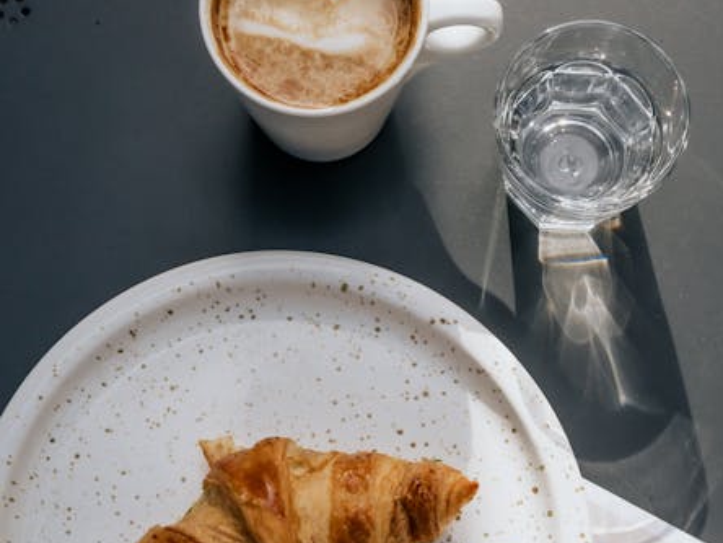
The drinking glass located at 588,123 measures 0.075 metres across.
The 3D distance between the coffee crema located at 315,12 and the drinking glass located at 588,123 comes to 0.126 metres.
